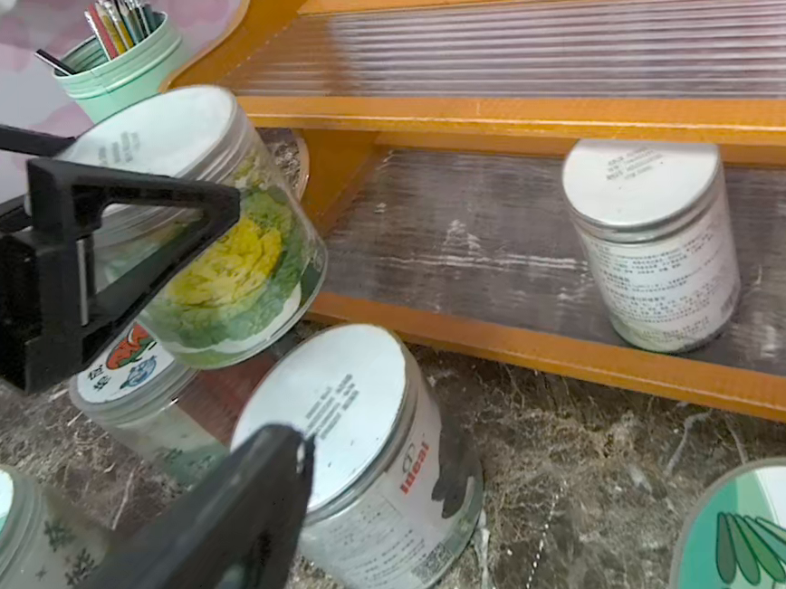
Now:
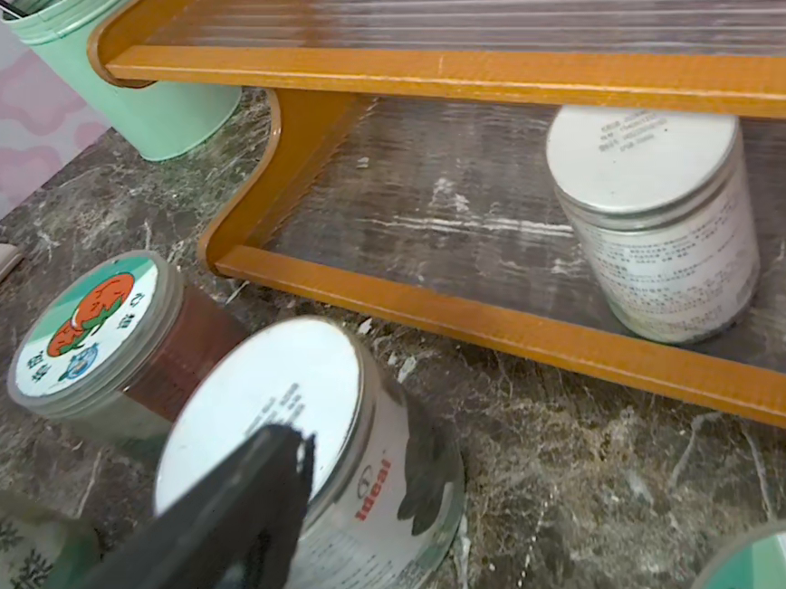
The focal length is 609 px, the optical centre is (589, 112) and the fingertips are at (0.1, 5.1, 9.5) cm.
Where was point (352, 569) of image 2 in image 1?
[393, 541]
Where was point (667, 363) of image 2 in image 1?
[663, 368]
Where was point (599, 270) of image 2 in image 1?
[605, 284]
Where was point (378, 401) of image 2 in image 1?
[419, 392]
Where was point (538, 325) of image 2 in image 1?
[548, 341]
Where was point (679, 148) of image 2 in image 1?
[672, 176]
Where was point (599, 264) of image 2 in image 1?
[605, 278]
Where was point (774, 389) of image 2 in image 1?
[755, 386]
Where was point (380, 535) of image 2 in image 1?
[418, 511]
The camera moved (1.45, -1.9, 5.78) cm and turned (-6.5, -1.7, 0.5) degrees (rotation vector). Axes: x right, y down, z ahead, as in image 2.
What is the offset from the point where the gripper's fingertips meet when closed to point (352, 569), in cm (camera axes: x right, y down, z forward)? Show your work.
Match in image 1: (393, 541)
Lens distortion: small
With the camera's turn undone = (393, 541) rotated by (6.5, 1.7, -0.5) degrees = (429, 443)
Disparity in y = 443 − 569 = -126 px
Pixels from centre = 443 − 112 = 331 px
Depth = (focal length × move down − pixels from centre × move ahead) / disparity = (609 × (-1.9) − 331 × 5.78) / (-126) = (-1157.1 − 1913.18) / (-126) = -3070.28 / (-126) = 24.4 cm
Right of the camera ≈ -9.5 cm
Down from the camera ≈ 17.1 cm
Offset = (right, down, depth) − fingertips = (-9.5, 17.1, 24.4) − (0.1, 5.1, 9.5) = (-9.6, 12.0, 14.9) cm
Would the fingertips close on that exact spot? no
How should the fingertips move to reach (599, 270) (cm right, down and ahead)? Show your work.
Match in image 1: (605, 284)
Lens distortion: small
With the camera's turn undone = (605, 284) rotated by (6.5, 1.7, -0.5) degrees = (624, 211)
Disparity in y = 211 − 270 = -59 px
Pixels from centre = 211 − 112 = 99 px
Depth = (focal length × move down − pixels from centre × move ahead) / disparity = (609 × (-1.9) − 99 × 5.78) / (-59) = (-1157.1 − 572.22) / (-59) = -1729.32 / (-59) = 29.3 cm
Right of the camera ≈ 0.5 cm
Down from the camera ≈ 7.1 cm
Offset = (right, down, depth) − fingertips = (0.5, 7.1, 29.3) − (0.1, 5.1, 9.5) = (0.4, 2.0, 19.8) cm
Would the fingertips close on that exact spot? no
